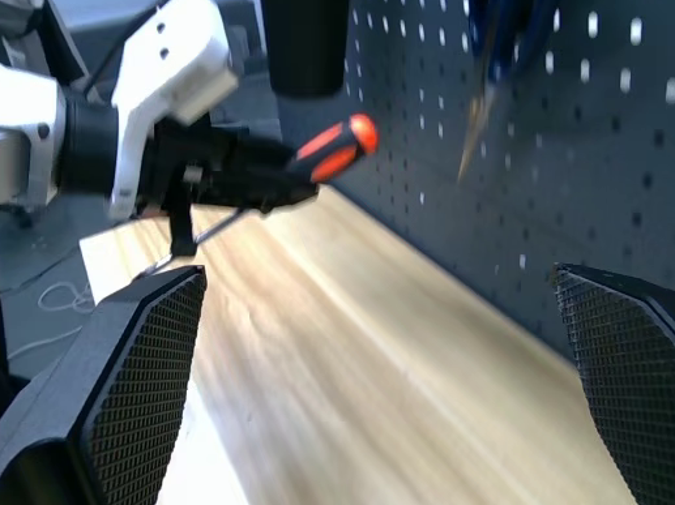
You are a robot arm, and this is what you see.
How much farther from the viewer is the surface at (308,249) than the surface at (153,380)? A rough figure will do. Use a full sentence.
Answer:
The depth of the surface at (308,249) exceeds that of the surface at (153,380) by 0.44 metres.
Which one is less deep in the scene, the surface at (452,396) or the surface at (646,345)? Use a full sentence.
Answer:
For the surface at (452,396) versus the surface at (646,345), closer to the camera is the surface at (646,345).
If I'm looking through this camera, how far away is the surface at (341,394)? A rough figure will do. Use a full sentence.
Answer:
The camera is separated from the surface at (341,394) by 0.38 metres.
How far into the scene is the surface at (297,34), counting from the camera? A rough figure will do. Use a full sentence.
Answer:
From the lens, the surface at (297,34) is about 0.40 metres away.
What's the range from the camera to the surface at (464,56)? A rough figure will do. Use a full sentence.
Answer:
From the lens, the surface at (464,56) is about 0.37 metres away.
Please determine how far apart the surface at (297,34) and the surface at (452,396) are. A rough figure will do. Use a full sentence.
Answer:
The segment joining the surface at (297,34) and the surface at (452,396) has a length of 0.30 metres.
